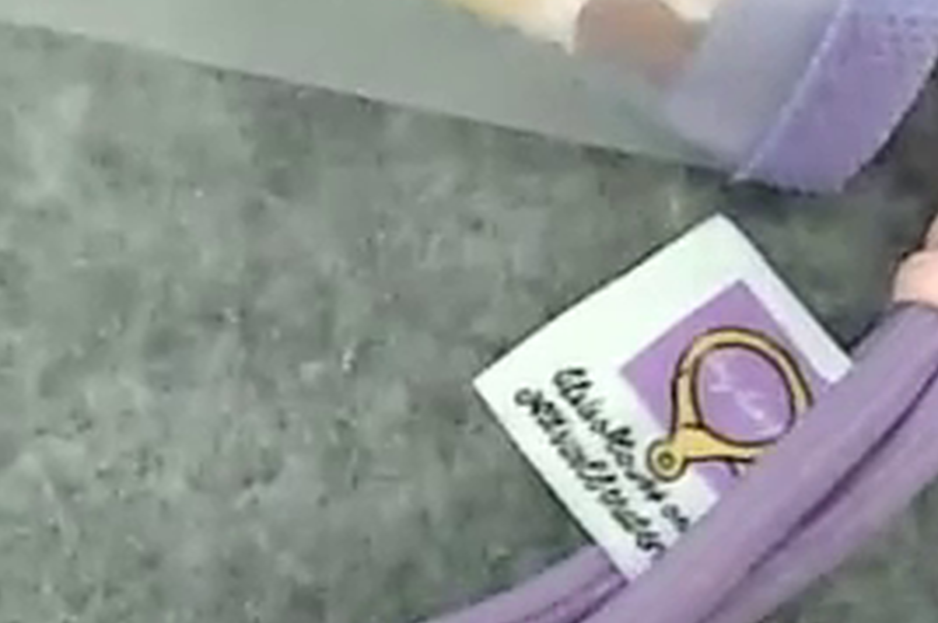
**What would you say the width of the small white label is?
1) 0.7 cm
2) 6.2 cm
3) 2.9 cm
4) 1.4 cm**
3)

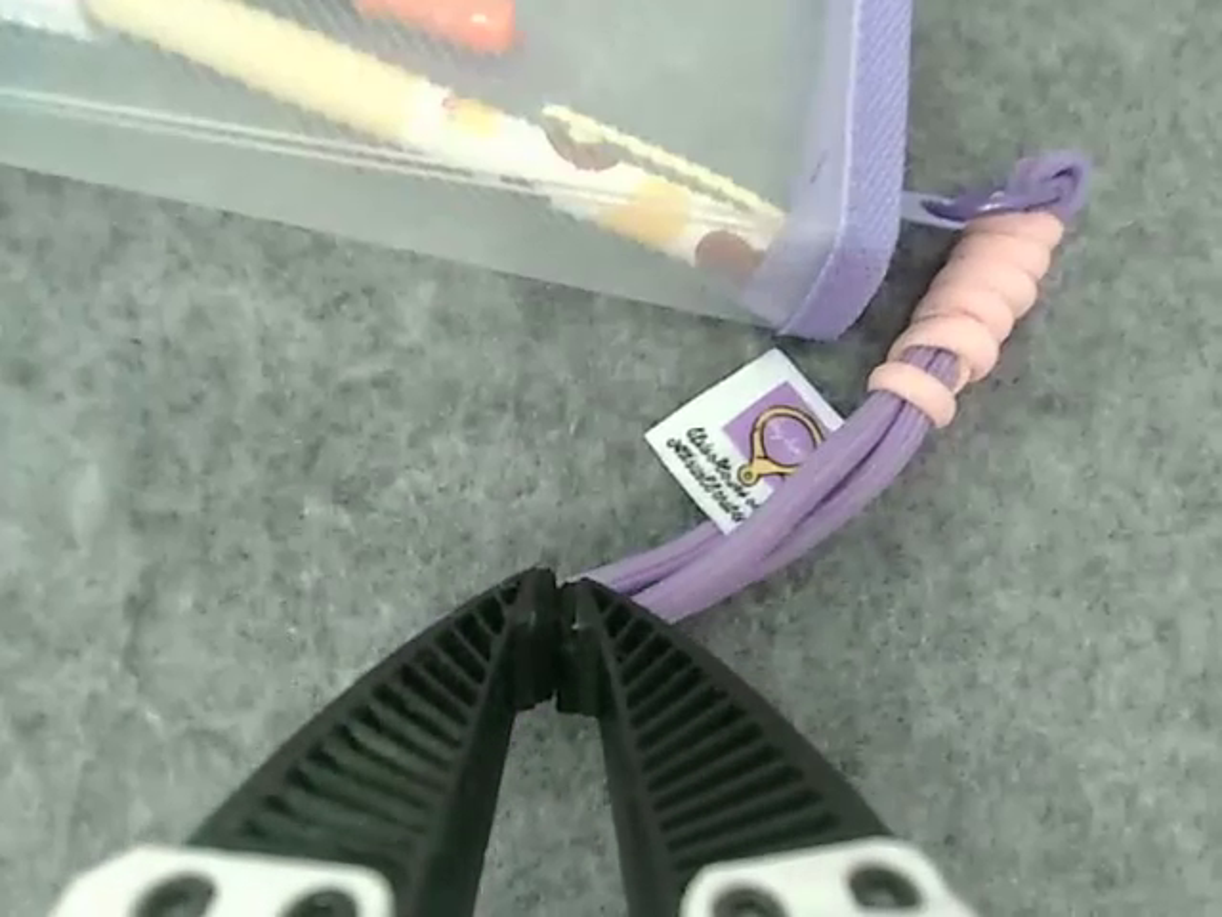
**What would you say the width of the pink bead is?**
1.5 cm

